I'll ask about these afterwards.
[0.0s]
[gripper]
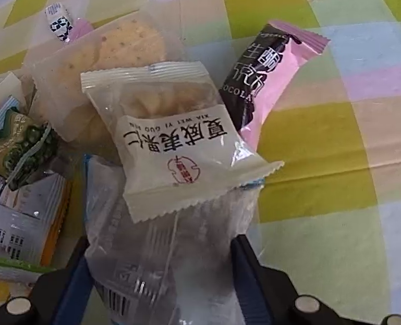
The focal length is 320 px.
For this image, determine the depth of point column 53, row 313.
7.2 cm
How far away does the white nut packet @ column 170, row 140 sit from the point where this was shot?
12.6 cm
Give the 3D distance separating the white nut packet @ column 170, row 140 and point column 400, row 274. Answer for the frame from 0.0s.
11.7 cm
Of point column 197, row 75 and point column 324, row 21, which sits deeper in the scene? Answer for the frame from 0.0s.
point column 324, row 21
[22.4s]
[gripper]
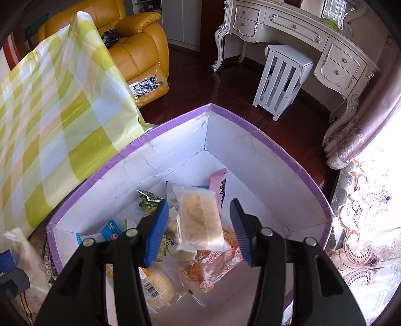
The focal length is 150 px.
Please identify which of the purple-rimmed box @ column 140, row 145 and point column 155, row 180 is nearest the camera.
the purple-rimmed box @ column 140, row 145
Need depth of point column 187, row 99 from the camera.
107.9 cm
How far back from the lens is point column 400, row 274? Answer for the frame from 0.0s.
11.7 cm
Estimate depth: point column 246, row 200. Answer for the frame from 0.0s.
12.9 cm
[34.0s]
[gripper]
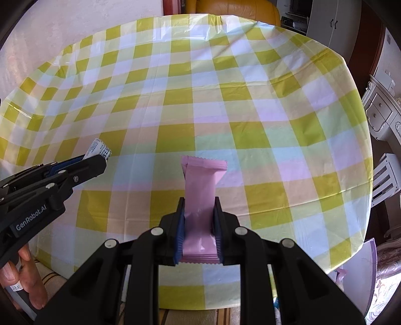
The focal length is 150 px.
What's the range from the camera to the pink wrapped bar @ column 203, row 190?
11.1 cm
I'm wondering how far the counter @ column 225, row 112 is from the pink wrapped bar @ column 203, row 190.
18.8 cm
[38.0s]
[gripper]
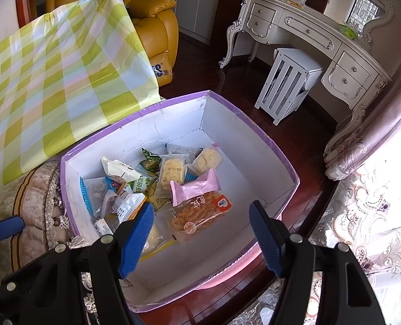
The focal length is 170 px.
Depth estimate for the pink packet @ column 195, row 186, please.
26.9 cm
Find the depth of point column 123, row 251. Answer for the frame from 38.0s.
6.8 cm
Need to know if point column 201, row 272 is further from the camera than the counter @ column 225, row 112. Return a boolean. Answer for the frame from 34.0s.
false
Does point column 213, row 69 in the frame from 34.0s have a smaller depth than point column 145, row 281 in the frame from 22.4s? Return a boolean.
false
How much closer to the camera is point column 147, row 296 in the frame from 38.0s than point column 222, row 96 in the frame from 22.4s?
91.9 cm
